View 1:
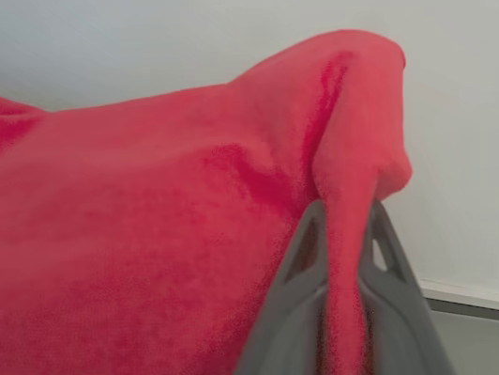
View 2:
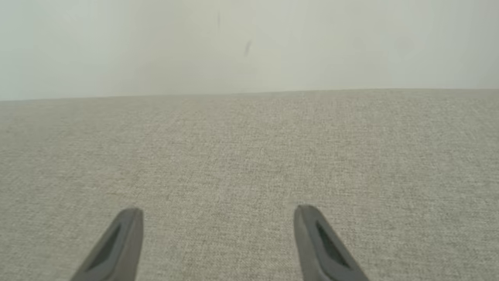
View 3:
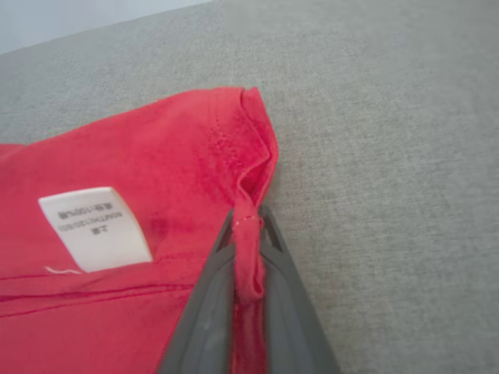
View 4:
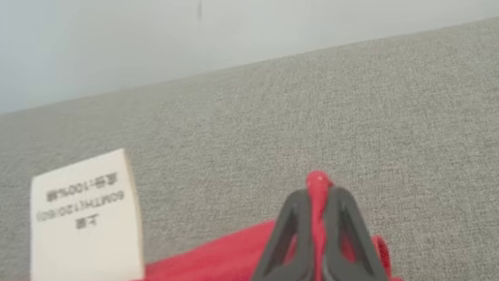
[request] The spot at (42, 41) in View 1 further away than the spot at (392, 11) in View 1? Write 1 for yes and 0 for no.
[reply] 1
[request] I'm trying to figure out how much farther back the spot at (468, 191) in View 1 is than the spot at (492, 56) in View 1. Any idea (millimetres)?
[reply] 115 mm
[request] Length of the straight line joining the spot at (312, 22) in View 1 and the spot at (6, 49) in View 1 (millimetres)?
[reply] 220 mm
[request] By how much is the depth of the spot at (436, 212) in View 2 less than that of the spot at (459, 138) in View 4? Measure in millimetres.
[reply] 36 mm
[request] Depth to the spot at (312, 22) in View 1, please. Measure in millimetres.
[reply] 335 mm
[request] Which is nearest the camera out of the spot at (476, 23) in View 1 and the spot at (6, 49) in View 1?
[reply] the spot at (476, 23) in View 1
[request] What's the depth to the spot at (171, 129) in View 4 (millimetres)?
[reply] 301 mm
